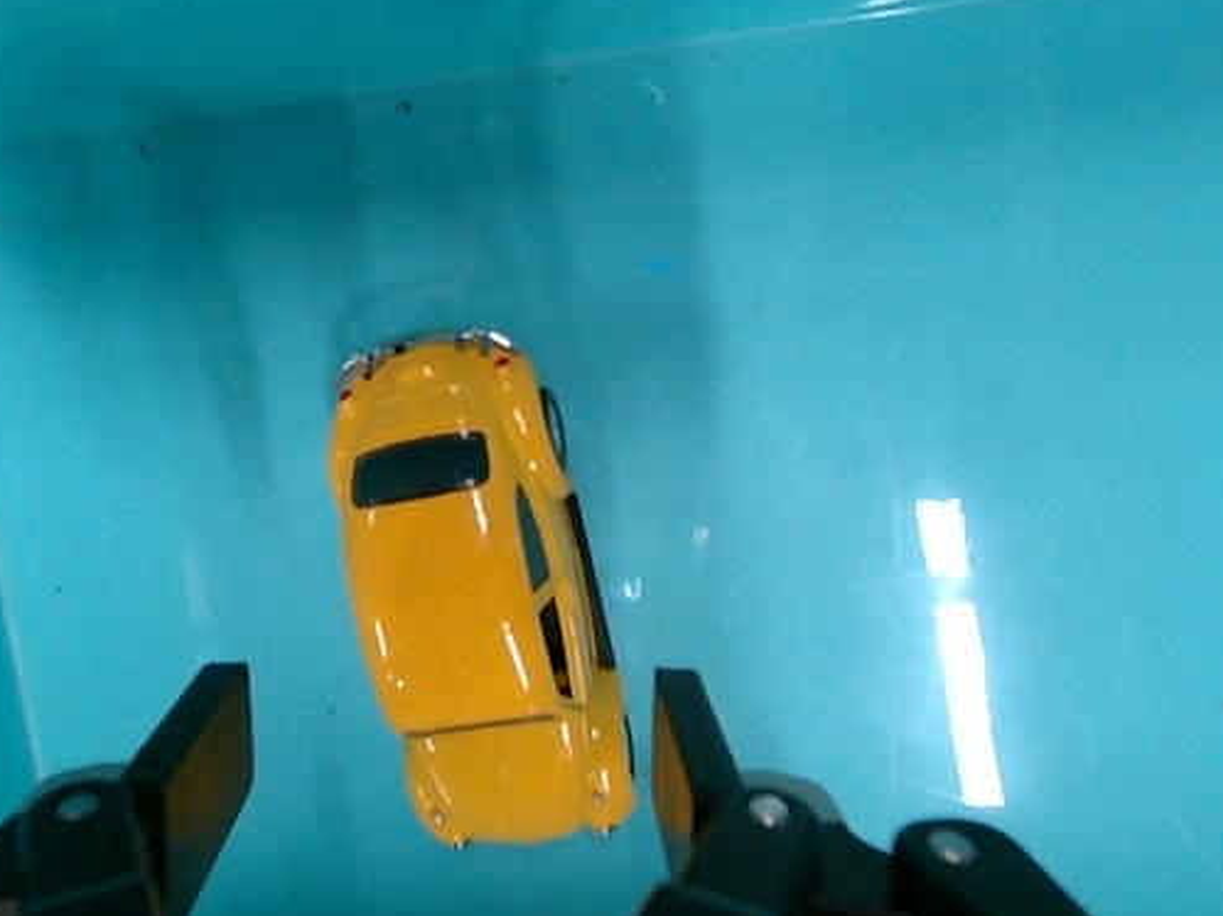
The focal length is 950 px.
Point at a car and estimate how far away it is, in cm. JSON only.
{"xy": [462, 580], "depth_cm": 16.5}
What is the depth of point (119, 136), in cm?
20.6
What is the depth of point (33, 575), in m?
0.225
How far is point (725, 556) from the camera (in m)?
0.198
